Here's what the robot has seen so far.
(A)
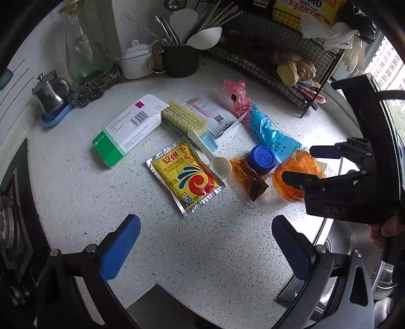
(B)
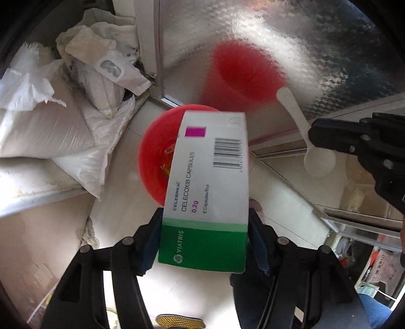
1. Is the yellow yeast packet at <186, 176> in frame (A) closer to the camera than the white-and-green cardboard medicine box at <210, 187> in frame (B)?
No.
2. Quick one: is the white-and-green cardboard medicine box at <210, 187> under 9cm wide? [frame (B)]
Yes.
